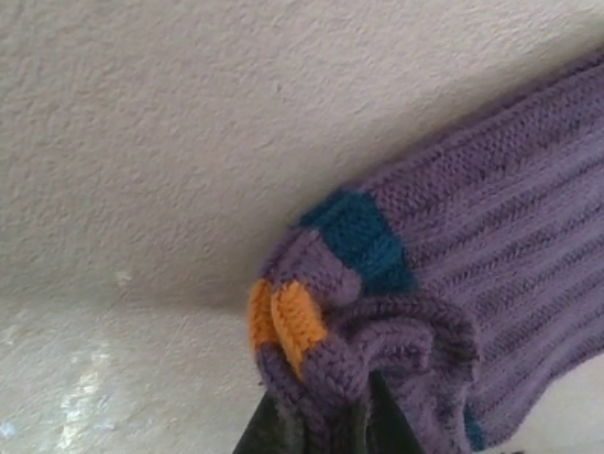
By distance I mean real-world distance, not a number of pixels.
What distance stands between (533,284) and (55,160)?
9.3 cm

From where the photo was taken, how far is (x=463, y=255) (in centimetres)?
10.5

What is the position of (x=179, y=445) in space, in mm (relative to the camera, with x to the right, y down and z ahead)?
(-24, 43, 119)

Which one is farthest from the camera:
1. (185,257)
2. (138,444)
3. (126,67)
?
(138,444)

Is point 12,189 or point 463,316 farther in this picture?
point 463,316

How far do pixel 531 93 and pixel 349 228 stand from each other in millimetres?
39

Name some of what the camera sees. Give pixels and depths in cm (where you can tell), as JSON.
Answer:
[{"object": "teal band", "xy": [361, 231]}, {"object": "orange cuff", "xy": [289, 318], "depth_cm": 8.4}]

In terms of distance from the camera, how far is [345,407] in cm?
8.0

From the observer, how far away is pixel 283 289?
0.086 metres

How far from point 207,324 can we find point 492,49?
0.064m

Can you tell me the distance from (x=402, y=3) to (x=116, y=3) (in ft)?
0.124

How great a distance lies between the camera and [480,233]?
10.4 cm

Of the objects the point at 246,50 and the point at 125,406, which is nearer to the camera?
the point at 246,50

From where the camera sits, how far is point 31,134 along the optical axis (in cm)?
7.1

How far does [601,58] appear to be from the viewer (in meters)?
0.100

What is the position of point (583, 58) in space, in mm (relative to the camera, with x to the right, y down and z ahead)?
(48, -29, 98)

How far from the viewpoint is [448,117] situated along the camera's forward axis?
0.309ft

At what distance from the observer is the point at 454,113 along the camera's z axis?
0.310 ft
